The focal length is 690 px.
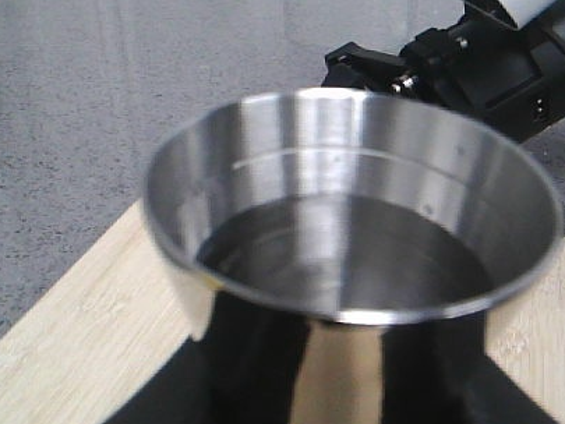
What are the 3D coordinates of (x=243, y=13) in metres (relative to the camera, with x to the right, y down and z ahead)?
(-0.039, -0.196, 0.670)

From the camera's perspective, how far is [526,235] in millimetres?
84

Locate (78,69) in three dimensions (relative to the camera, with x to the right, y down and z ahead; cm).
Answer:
(-16.0, -11.3, 54.9)

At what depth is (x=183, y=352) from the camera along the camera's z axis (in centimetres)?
9.6

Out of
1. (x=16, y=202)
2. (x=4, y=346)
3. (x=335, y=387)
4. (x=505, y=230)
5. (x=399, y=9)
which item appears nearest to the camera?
(x=335, y=387)

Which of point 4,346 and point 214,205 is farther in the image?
point 4,346

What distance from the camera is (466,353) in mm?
69

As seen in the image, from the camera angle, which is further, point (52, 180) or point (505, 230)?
point (52, 180)

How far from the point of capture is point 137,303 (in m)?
0.297

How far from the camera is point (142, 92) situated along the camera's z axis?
0.513 m

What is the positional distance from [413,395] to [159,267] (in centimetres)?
25.4

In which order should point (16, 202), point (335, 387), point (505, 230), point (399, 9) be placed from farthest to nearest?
point (399, 9) → point (16, 202) → point (505, 230) → point (335, 387)

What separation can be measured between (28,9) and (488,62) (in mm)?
514

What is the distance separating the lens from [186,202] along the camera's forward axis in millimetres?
88

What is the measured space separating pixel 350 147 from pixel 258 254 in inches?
0.83

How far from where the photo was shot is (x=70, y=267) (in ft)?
1.131

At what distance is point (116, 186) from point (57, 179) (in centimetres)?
3.5

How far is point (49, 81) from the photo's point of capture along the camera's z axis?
0.528 m

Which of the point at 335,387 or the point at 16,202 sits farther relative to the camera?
the point at 16,202

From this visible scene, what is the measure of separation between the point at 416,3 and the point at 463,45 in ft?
1.470

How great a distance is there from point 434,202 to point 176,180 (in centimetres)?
3.9

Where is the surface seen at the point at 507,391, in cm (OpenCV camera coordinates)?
(2.8, 2.2, 8.6)

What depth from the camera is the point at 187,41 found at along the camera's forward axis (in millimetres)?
605
